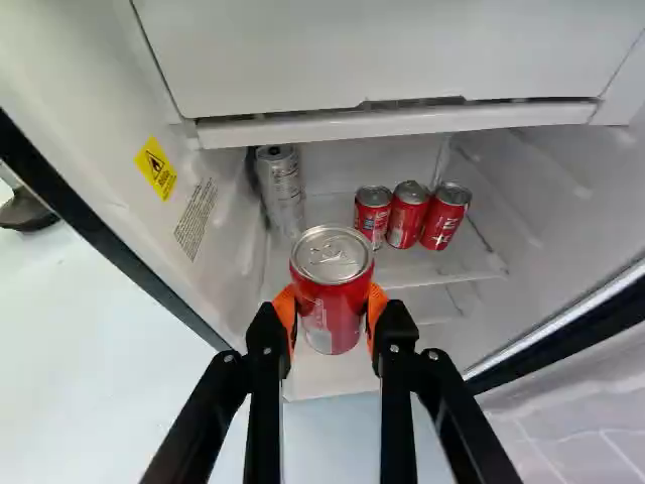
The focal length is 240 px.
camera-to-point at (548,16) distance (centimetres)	14
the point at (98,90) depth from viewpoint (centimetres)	11
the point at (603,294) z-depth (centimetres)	26
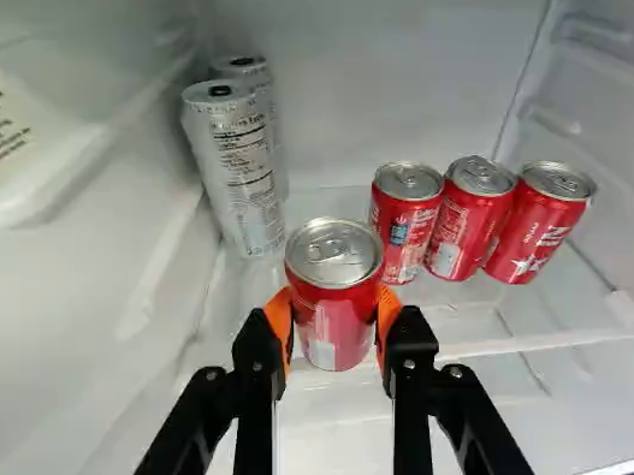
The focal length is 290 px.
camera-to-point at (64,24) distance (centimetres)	14
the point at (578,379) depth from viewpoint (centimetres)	30
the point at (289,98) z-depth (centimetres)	35
